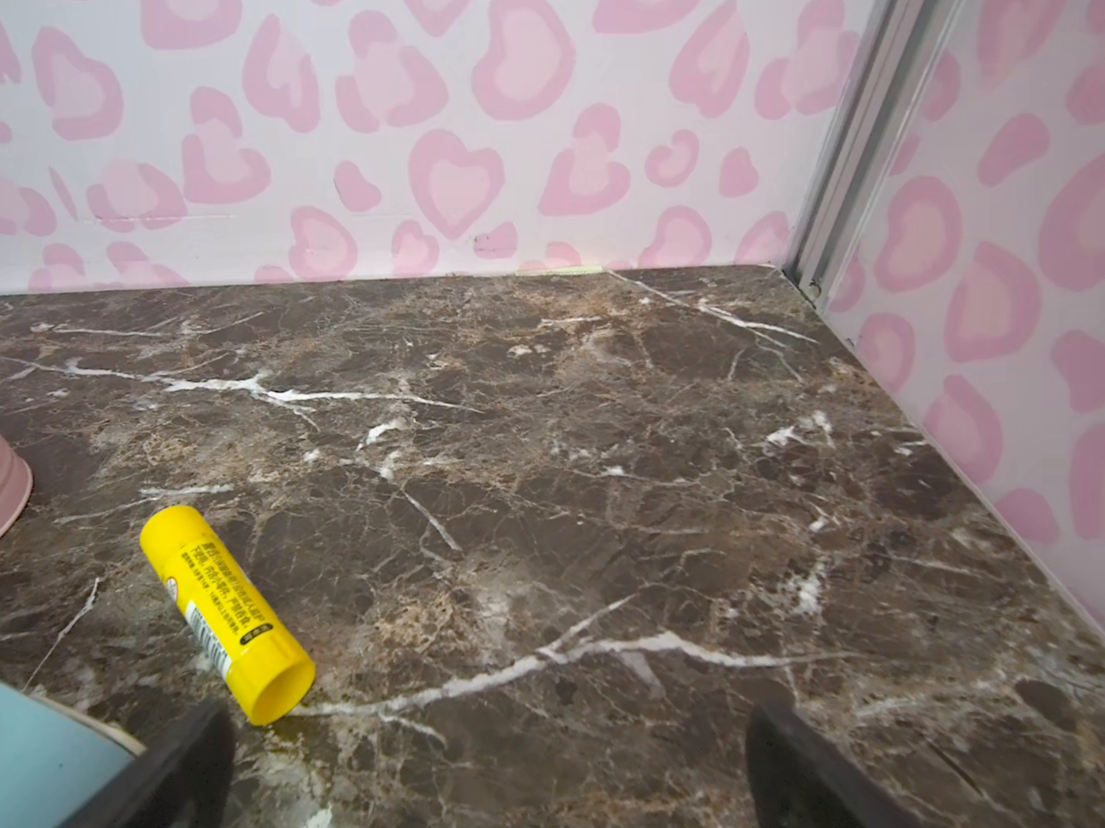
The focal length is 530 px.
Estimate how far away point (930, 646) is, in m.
0.206
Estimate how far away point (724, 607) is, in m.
0.219
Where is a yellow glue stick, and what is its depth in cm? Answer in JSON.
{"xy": [267, 670], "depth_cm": 17.9}
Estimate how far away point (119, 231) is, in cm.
43.0
